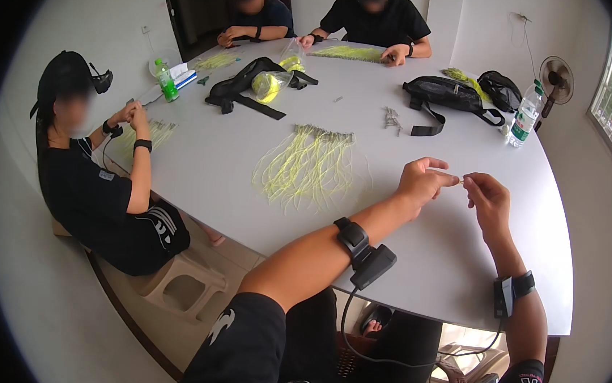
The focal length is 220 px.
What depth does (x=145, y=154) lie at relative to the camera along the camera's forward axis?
481 mm

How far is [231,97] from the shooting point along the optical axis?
0.672 metres

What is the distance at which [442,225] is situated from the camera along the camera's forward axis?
1.138 feet

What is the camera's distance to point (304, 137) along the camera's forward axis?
20.47 inches

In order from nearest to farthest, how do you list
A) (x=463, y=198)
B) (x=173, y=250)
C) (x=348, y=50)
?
(x=463, y=198), (x=173, y=250), (x=348, y=50)

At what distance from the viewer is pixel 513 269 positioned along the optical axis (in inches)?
8.85

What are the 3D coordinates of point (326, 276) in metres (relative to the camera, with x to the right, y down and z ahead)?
(0.026, 0.114, 0.282)

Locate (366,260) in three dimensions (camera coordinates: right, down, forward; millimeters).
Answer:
(83, 95, 286)

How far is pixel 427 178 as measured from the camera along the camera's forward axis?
0.326 meters

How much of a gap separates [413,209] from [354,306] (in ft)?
2.510

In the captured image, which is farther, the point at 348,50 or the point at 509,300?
the point at 348,50

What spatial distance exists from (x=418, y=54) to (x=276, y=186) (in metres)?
0.906

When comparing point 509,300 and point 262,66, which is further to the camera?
point 262,66

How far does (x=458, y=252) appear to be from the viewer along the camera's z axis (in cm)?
32.0

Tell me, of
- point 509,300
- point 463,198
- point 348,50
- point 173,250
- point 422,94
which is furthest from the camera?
point 348,50

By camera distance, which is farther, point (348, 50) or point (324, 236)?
point (348, 50)

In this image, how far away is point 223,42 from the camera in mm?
1143

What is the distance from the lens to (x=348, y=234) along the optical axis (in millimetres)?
290

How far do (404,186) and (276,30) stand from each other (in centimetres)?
127.7

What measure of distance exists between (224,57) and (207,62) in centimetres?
11.3

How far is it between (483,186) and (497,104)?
0.590 metres

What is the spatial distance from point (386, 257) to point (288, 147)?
1.085 feet

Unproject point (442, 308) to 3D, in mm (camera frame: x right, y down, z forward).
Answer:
(215, 188, 270)
